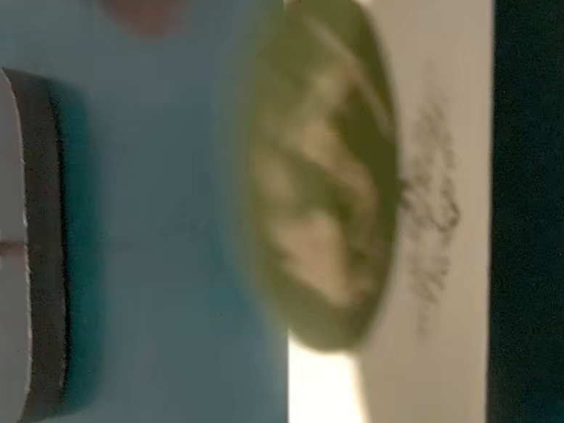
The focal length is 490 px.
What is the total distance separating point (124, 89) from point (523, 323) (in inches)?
9.93

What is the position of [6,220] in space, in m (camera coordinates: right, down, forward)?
(-0.168, 0.010, 0.384)

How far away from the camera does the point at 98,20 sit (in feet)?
1.103

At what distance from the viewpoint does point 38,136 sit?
363 mm

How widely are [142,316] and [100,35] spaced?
15.4 centimetres

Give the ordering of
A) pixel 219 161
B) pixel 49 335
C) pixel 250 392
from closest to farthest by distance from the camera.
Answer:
1. pixel 250 392
2. pixel 219 161
3. pixel 49 335

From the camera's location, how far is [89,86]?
343 millimetres

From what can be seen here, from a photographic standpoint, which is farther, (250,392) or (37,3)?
(37,3)

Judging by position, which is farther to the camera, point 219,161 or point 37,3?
point 37,3

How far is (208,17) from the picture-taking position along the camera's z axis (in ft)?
0.806

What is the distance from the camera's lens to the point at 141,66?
0.294 meters

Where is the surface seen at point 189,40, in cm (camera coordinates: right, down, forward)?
(-3.8, -7.2, 25.8)

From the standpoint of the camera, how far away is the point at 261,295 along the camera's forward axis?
0.206m

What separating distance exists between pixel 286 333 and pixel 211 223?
0.066 meters

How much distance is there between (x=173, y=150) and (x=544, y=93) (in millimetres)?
187

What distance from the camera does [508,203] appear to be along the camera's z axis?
123 mm

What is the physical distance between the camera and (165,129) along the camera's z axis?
0.271 m

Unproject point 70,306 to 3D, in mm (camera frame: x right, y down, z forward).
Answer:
(-126, 59, 356)

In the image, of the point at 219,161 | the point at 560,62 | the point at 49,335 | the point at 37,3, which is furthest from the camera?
the point at 37,3

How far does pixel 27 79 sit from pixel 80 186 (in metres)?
0.078

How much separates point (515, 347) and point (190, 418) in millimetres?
172

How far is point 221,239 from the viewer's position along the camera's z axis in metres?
0.230
